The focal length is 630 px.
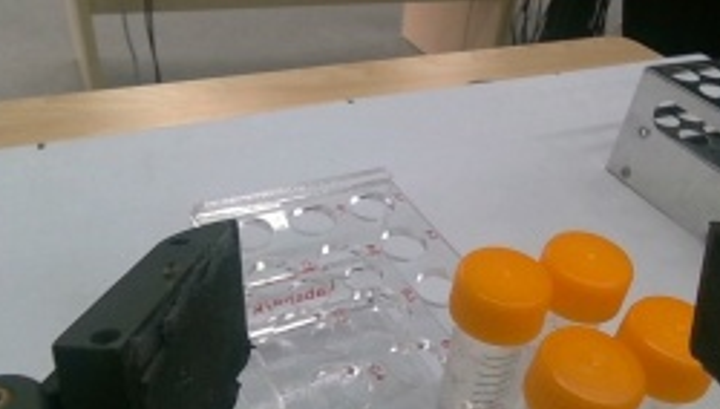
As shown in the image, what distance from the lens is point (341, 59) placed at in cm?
227.1

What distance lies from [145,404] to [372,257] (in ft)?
0.488

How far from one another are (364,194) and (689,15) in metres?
1.348

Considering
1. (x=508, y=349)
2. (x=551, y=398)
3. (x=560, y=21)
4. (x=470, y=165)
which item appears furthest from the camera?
(x=560, y=21)

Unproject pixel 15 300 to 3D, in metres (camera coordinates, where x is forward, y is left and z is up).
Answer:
(0.275, 0.146, -0.042)

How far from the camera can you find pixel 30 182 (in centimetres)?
34.6

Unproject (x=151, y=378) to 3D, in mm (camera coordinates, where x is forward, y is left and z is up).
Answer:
(67, 22, -19)

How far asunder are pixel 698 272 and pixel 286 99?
0.315 m

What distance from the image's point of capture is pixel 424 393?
0.554 feet

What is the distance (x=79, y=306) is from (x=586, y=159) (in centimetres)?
32.2

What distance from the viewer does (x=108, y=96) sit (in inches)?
18.62

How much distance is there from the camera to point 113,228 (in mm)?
320

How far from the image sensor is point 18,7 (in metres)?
2.379

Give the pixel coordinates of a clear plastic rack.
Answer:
[344, 295]

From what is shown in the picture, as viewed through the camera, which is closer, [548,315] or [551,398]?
[551,398]

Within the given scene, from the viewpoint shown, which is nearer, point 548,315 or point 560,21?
point 548,315

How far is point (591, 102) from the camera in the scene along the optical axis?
0.499 meters

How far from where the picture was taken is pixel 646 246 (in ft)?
1.138
